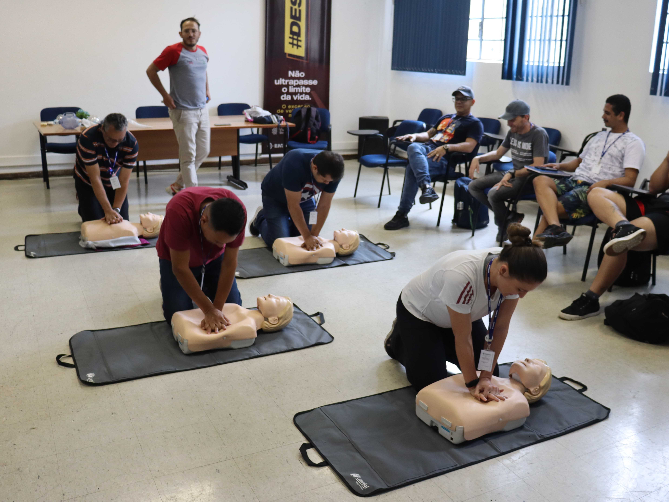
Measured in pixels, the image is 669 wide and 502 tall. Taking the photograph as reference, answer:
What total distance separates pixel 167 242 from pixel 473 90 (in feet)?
16.8

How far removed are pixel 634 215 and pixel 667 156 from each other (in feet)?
1.39

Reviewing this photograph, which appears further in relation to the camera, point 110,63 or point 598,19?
point 110,63

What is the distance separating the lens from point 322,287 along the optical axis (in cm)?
374

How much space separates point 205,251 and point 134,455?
1.03 meters

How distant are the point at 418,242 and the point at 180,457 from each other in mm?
2982

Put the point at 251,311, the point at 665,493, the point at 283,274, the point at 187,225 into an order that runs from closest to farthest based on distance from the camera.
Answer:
1. the point at 665,493
2. the point at 187,225
3. the point at 251,311
4. the point at 283,274

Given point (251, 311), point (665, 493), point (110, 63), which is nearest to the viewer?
point (665, 493)

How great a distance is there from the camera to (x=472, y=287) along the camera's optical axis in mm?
2100

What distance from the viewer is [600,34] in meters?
5.23

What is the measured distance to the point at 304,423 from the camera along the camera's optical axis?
234 centimetres

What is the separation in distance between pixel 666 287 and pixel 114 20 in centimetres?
593

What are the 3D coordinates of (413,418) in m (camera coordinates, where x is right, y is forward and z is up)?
(0.32, 2.38, -0.68)

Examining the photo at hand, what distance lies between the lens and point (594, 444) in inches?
89.4

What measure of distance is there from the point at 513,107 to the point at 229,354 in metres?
2.87

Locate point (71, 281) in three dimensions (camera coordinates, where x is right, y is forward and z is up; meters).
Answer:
(-1.65, 3.66, -0.19)

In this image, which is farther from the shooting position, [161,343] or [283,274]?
[283,274]

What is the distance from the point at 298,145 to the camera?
255 inches

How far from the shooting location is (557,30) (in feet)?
18.1

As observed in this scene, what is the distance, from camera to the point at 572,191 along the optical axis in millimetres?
3947

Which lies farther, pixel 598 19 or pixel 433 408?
pixel 598 19

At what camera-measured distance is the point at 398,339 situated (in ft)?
8.91

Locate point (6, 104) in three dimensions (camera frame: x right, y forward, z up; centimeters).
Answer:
(-345, 617, 154)
